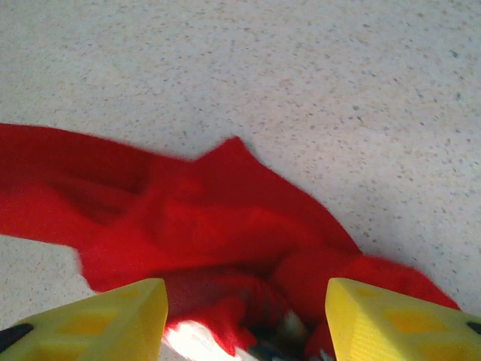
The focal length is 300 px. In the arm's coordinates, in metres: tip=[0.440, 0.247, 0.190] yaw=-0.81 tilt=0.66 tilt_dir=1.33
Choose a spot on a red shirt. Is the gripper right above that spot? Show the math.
Red shirt: at (225, 218)
Going straight down, the gripper lands at: (320, 241)
Gap right in the picture ≈ -0.075 m
Gap up in the picture ≈ 0.019 m
Picture right, in the arm's axes = (cos(yaw), sin(yaw)) = (cos(-0.81), sin(-0.81)) = (0.689, -0.724)
Picture up, in the arm's axes = (-sin(yaw), cos(yaw)) = (0.724, 0.689)
Move = gap right · picture right + gap up · picture up = -0.075 · (0.689, -0.724) + 0.019 · (0.724, 0.689) = (-0.038, 0.067) m
New position = tip + move = (0.440, 0.247) + (-0.038, 0.067) = (0.402, 0.314) m
Length of the move = √((-0.038)² + 0.067²) = 0.077 m
Lined up (within 0.02 m)? 0.077 ≥ 0.02, so no
